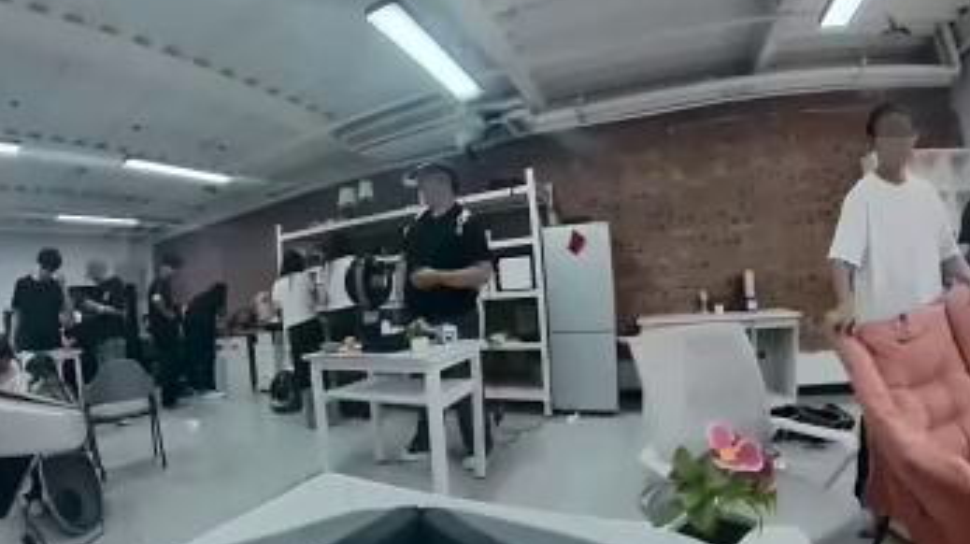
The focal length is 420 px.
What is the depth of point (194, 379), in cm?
470.8
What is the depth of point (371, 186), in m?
4.208
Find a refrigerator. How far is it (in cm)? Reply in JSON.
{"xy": [576, 250], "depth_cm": 319.0}
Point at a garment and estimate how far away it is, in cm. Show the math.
Pixel: (438, 242)
Edges: (406, 257), (475, 266)
Span in pixels = √((475 − 406)² + (266 − 257)²) = 70 px
Actual span ≈ 40.4 cm
Distance = focal length × actual span ÷ span in pixels = 420 × 40.4 ÷ 70 = 242.4 cm
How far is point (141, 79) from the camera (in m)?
2.732
